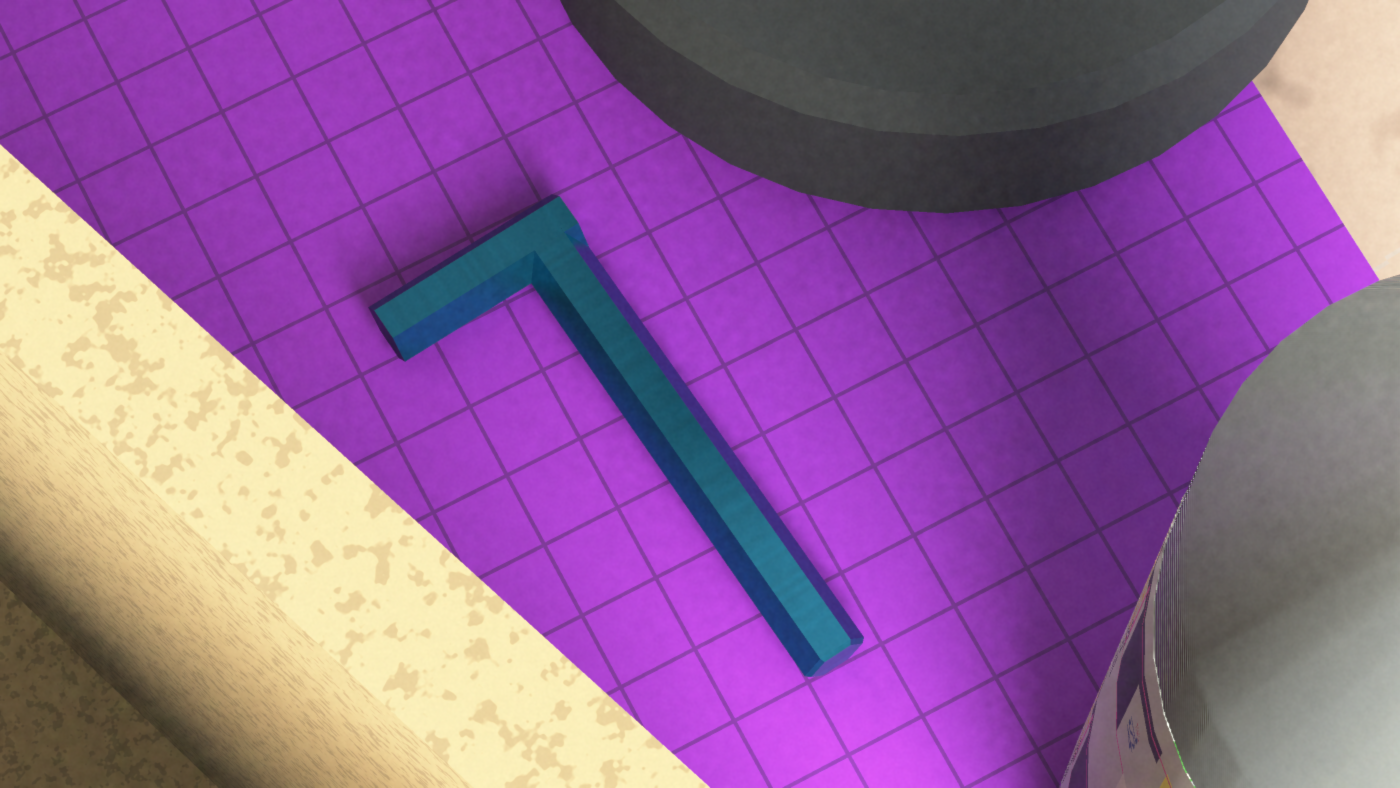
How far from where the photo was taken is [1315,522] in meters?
0.282

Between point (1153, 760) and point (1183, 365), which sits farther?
point (1183, 365)

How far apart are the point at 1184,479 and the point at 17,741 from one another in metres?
0.159

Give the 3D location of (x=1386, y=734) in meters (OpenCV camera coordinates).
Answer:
(0.057, 0.028, 0.280)

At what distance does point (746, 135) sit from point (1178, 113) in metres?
0.058

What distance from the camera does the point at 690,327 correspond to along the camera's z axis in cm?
45.9

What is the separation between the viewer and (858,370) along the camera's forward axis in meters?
0.457

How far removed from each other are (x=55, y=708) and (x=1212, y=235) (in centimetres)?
16.9

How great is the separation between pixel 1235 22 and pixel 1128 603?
0.078 metres

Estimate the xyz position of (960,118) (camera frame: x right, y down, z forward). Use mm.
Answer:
(34, -36, 433)

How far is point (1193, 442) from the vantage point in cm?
45.3

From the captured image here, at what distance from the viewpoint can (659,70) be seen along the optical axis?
0.449m

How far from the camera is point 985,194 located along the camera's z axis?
1.493ft

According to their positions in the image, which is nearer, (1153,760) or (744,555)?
(1153,760)

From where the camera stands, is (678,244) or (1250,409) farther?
(678,244)

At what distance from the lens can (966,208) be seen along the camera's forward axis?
0.459m

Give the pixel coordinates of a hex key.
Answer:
[644,402]

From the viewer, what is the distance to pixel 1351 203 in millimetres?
465
